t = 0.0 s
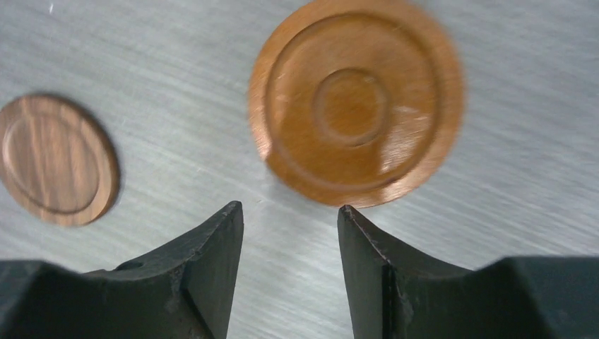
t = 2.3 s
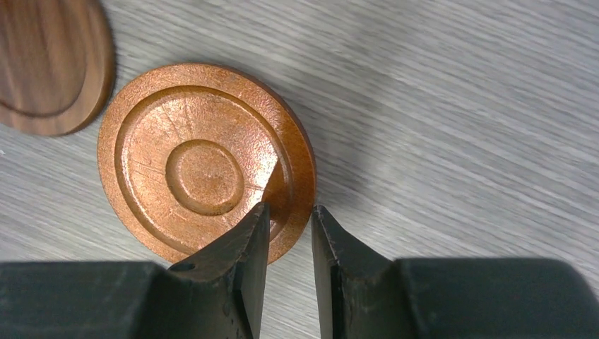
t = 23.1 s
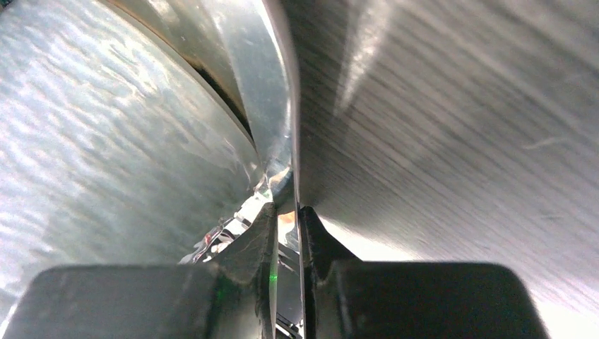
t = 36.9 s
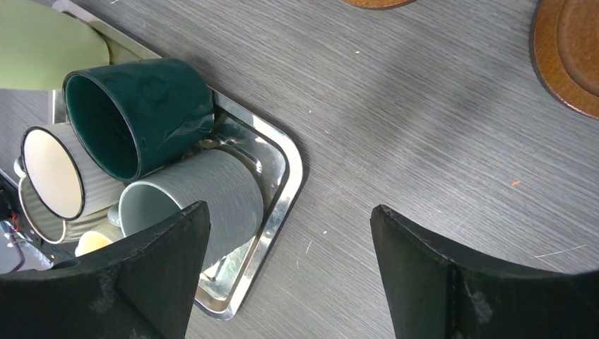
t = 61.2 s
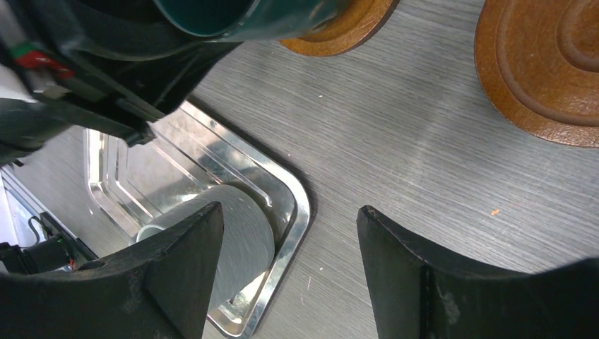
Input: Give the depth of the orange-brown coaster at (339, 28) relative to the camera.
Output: Around 19.7 centimetres
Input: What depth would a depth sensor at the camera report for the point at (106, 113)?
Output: Around 14.7 centimetres
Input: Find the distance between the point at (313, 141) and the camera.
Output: Around 24.4 centimetres
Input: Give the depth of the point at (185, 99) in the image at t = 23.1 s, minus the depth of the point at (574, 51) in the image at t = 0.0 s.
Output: -4.9 centimetres
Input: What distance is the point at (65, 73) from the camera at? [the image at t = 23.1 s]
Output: Around 8.7 centimetres
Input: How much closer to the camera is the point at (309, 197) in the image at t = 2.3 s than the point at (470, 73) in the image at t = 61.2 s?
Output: 3.1 centimetres
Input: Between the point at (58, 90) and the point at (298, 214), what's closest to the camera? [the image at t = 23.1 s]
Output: The point at (58, 90)
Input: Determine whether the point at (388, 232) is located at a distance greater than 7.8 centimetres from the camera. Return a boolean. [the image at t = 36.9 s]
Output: True
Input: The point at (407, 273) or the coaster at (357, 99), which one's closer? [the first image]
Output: The point at (407, 273)
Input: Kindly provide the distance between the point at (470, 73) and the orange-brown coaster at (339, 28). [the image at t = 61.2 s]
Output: Around 8.4 centimetres
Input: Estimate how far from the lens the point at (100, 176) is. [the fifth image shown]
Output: Around 46.0 centimetres
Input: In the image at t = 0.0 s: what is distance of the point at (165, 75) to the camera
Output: Around 17.6 centimetres
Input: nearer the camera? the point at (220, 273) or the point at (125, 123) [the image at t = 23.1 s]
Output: The point at (220, 273)
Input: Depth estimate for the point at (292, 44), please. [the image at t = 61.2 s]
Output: Around 21.6 centimetres
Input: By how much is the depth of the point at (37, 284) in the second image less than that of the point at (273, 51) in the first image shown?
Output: 12.3 centimetres
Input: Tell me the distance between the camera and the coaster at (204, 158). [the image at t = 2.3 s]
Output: Around 14.5 centimetres
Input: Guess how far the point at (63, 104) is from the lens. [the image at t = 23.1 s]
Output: Around 8.8 centimetres
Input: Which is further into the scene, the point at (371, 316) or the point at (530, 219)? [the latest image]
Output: The point at (371, 316)
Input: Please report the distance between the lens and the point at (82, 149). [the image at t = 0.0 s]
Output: Around 19.4 centimetres
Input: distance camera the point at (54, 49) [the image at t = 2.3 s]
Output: Around 13.8 centimetres
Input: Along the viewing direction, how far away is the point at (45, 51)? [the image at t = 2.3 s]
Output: Around 13.9 centimetres
